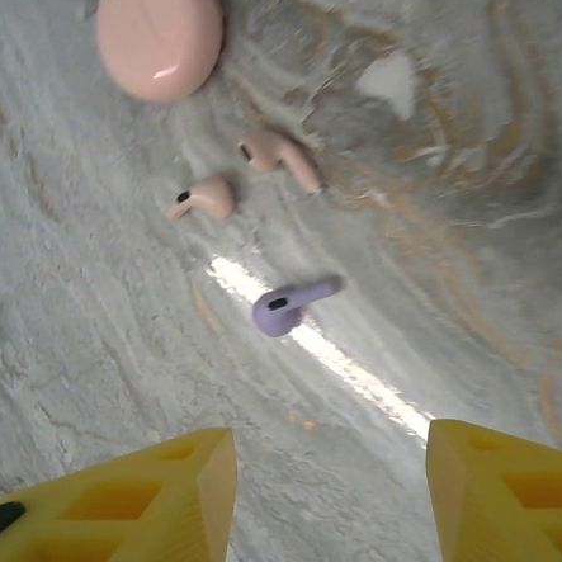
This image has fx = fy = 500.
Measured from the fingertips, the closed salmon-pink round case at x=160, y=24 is 147 mm away.
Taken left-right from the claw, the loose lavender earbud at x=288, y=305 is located 13 mm to the left.
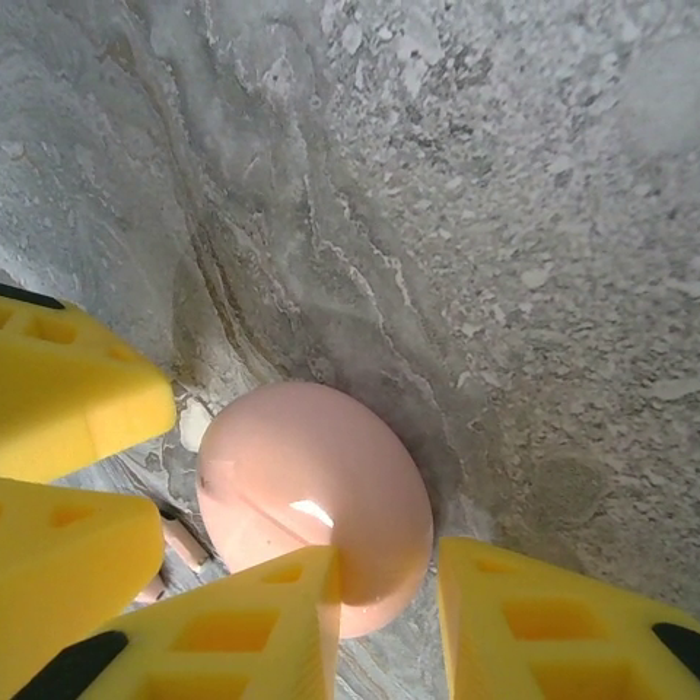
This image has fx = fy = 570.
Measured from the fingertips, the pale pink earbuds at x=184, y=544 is 94 mm away.
